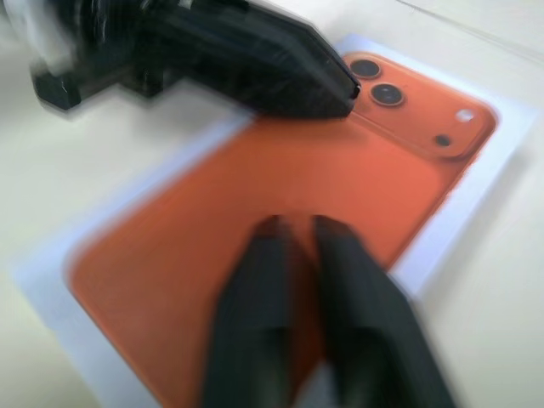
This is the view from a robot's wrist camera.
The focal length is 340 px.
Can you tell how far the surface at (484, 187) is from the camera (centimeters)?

12.6

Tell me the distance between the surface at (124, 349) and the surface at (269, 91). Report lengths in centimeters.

9.3

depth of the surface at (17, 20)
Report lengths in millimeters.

115

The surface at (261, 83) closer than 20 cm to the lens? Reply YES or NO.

YES

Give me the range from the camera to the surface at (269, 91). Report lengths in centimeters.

12.1

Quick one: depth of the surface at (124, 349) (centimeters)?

8.0

